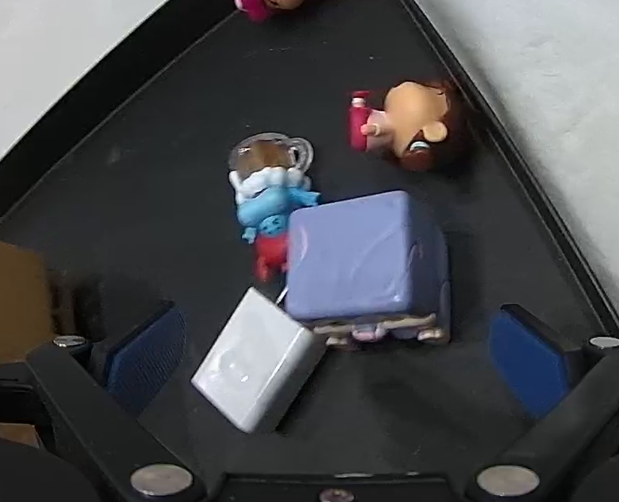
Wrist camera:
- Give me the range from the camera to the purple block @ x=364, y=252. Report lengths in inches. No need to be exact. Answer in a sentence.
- The camera is 7 in from the purple block @ x=364, y=252.
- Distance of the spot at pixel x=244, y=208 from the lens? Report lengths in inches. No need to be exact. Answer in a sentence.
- I'd say 9 in.
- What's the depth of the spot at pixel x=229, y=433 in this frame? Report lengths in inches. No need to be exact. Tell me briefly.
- 9 in or so.
